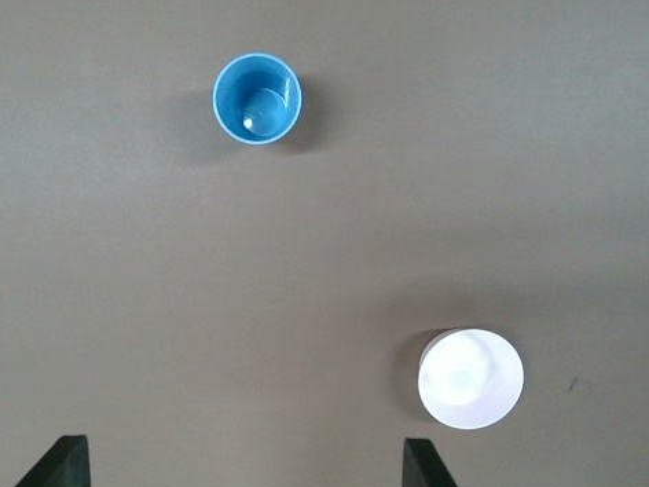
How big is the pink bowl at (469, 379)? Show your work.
True span ≈ 12.6 cm
Opposite edges: (417, 379), (524, 379)
Apparent span = 524 − 417 = 107 px
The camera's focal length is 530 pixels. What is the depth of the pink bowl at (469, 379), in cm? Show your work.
Distance = focal length × true span ÷ apparent span = 530 × 12.6 ÷ 107 = 62.4 cm
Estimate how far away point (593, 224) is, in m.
0.610
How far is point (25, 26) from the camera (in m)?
0.584
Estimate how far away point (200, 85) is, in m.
0.592
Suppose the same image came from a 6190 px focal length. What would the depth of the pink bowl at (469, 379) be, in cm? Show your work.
Distance = focal length × true span ÷ apparent span = 6190 × 12.6 ÷ 107 = 728.9 cm
